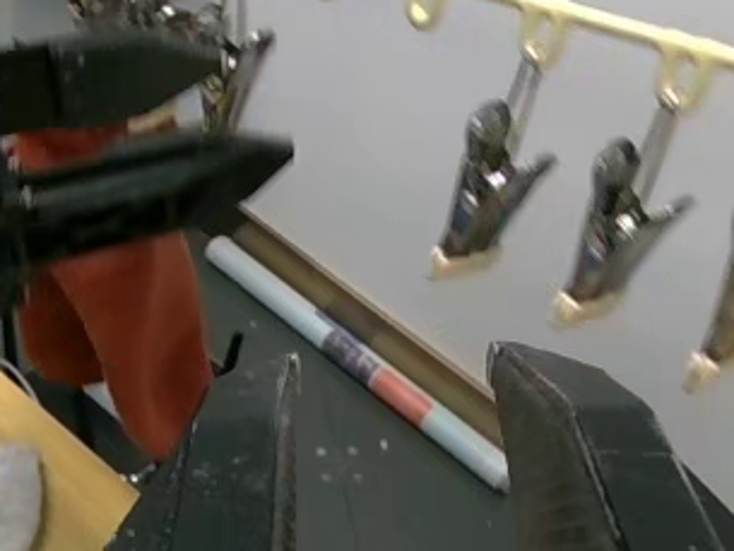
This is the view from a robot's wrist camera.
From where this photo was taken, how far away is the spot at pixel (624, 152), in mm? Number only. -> 235
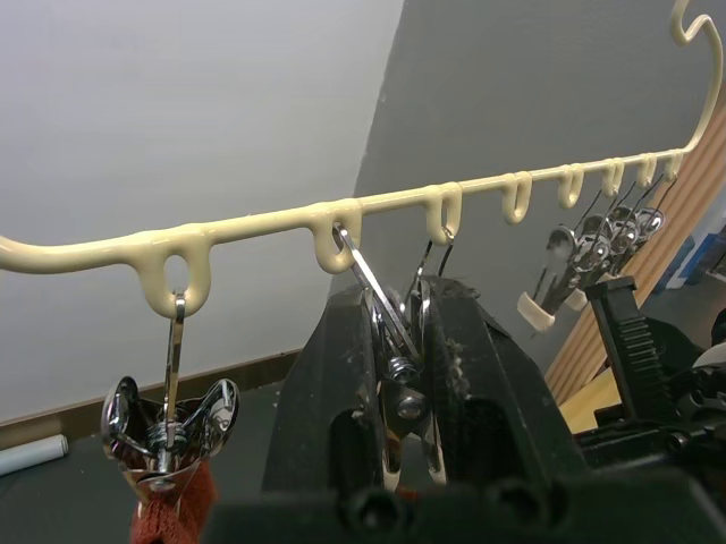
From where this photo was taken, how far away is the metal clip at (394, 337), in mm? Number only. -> 92
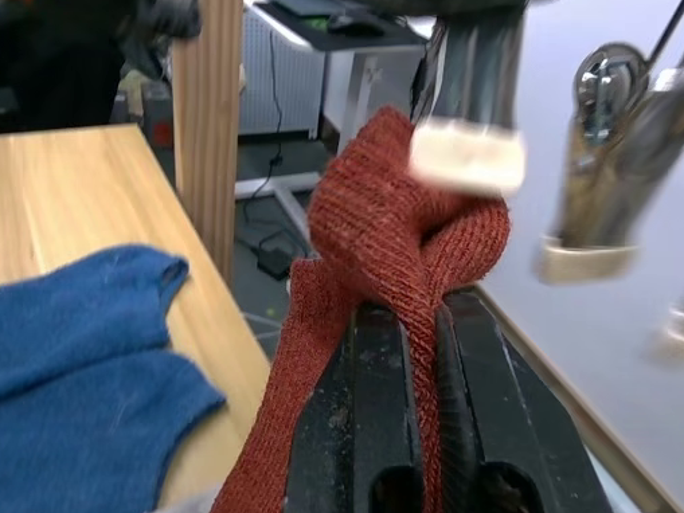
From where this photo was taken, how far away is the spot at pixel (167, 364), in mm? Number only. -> 298
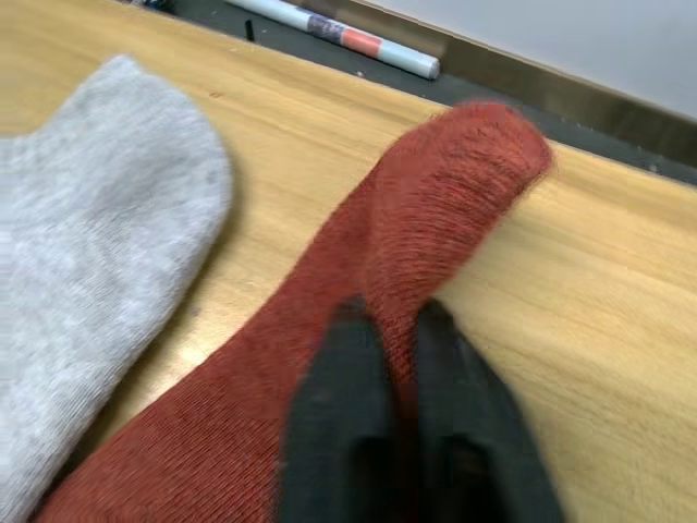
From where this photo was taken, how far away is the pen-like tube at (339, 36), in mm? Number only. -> 972
